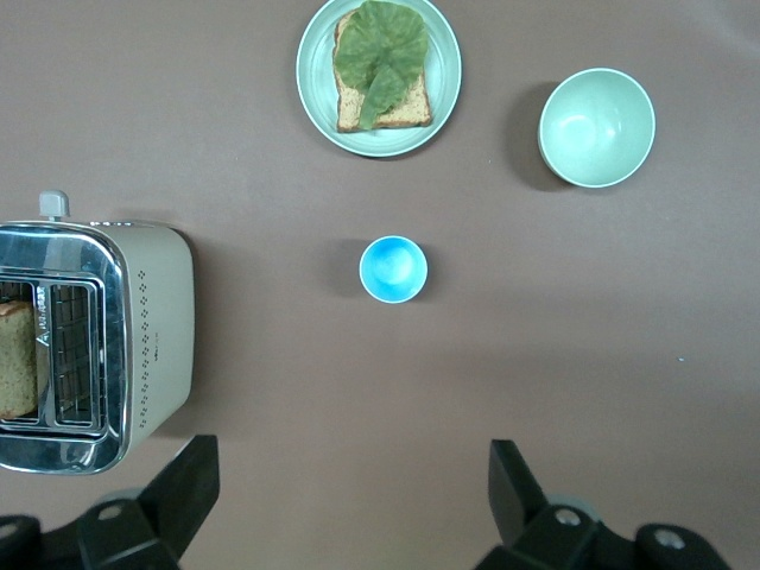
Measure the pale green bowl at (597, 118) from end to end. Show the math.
Real size ≈ 13.5 cm
Opposite edges: (596, 68), (596, 187)
Size in pixels = 187 - 68 = 119 px
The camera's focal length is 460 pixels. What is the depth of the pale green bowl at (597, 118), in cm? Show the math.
Depth = focal length · real size / size in pixels = 460 · 13.5 / 119 = 52.2 cm
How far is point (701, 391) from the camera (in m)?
0.631
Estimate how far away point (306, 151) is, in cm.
58.7
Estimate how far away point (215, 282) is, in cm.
60.9
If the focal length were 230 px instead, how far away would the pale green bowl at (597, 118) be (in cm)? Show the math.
Depth = focal length · real size / size in pixels = 230 · 13.5 / 119 = 26.1 cm
